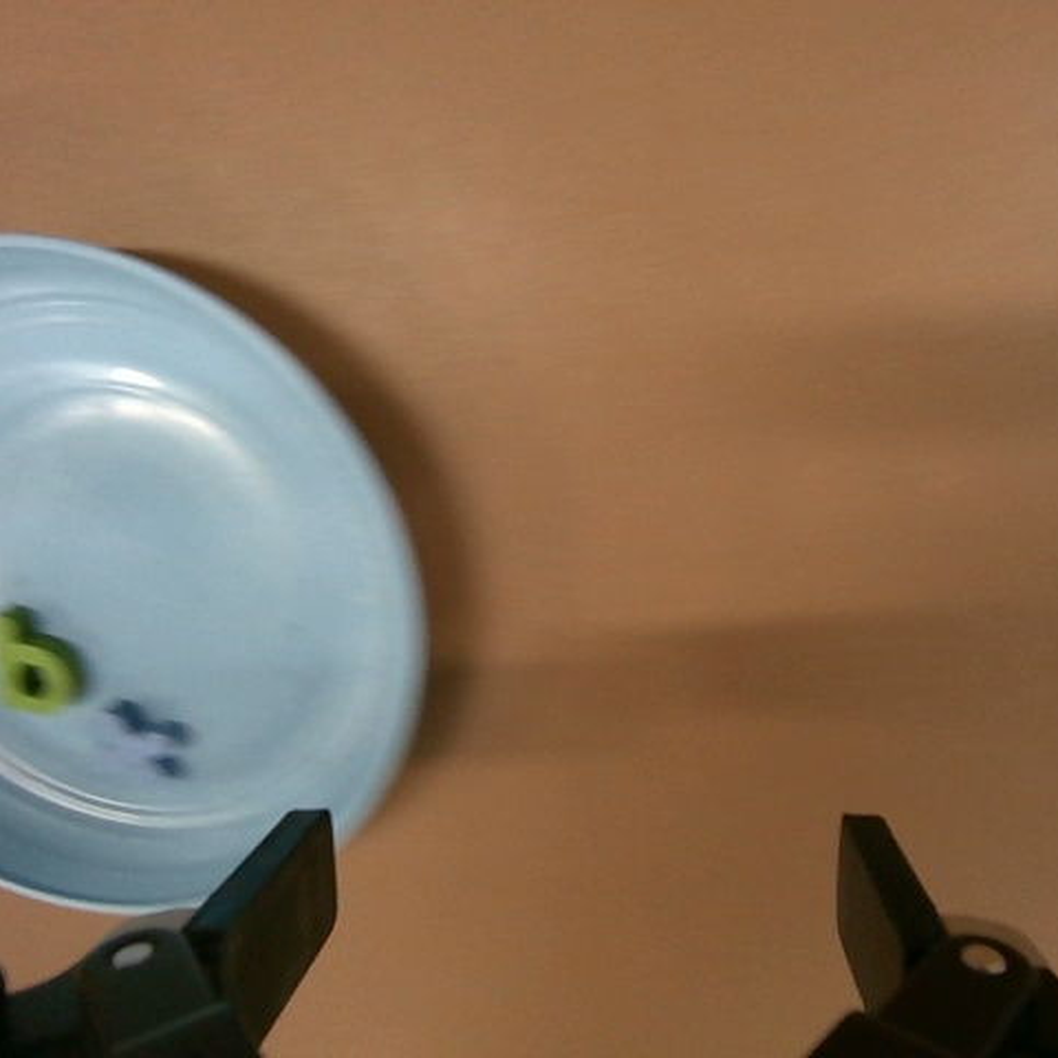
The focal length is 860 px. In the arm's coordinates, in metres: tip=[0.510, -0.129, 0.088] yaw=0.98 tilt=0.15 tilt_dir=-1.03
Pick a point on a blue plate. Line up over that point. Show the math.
Blue plate: at (175, 596)
Where the gripper would land: (625, 672)
Gap right in the image ≈ -0.135 m
Gap up in the image ≈ 0.026 m
Image right, in the arm's axes = (cos(yaw), sin(yaw)) = (cos(0.98), sin(0.98)) = (0.557, 0.830)
Image up, in the arm's axes = (-sin(yaw), cos(yaw)) = (-0.830, 0.557)
Move = gap right · image right + gap up · image up = -0.135 · (0.557, 0.830) + 0.026 · (-0.830, 0.557) = (-0.097, -0.098) m
New position = tip + move = (0.510, -0.129) + (-0.097, -0.098) = (0.413, -0.227) m
Distance to move = √((-0.097)² + (-0.098)²) = 0.138 m
Already lined up (within 0.02 m)? 0.138 ≥ 0.02, so no
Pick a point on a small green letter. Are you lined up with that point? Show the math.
Small green letter: at (38, 666)
Where the gripper would land: (625, 672)
Gap right in the image ≈ -0.183 m
Gap up in the image ≈ 0.004 m
Image right, in the arm's axes = (cos(yaw), sin(yaw)) = (cos(0.98), sin(0.98)) = (0.557, 0.830)
Image up, in the arm's axes = (-sin(yaw), cos(yaw)) = (-0.830, 0.557)
Move = gap right · image right + gap up · image up = -0.183 · (0.557, 0.830) + 0.004 · (-0.830, 0.557) = (-0.105, -0.150) m
New position = tip + move = (0.510, -0.129) + (-0.105, -0.150) = (0.405, -0.279) m
Distance to move = √((-0.105)² + (-0.150)²) = 0.183 m
Lined up (within 0.02 m)? 0.183 ≥ 0.02, so no
